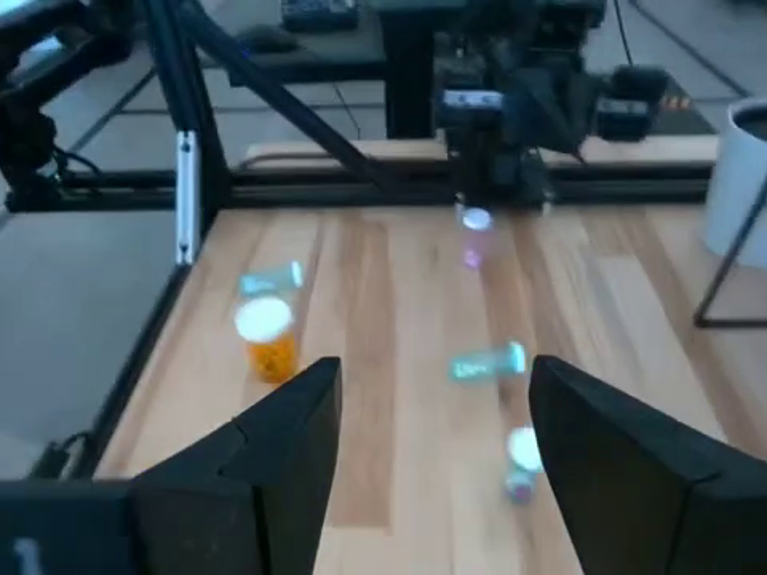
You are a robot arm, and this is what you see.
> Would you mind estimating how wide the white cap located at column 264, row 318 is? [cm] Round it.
5cm
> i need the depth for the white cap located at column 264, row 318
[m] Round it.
0.43m
